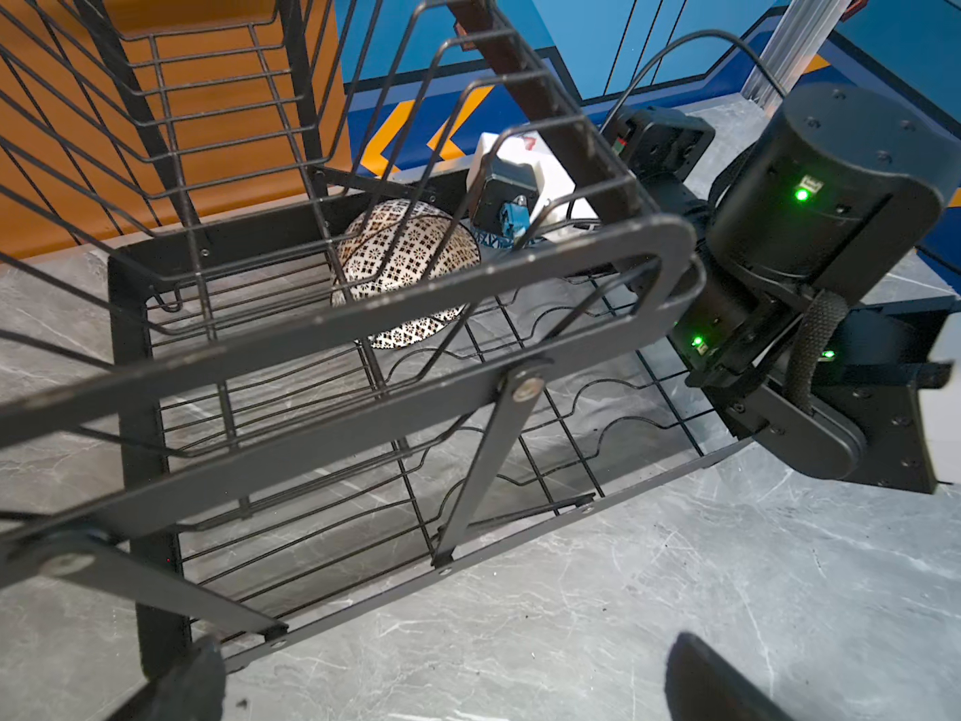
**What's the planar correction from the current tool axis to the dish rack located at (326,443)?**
left: 24 millimetres, then up: 37 millimetres

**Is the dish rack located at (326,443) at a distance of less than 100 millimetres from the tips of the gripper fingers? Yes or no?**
yes

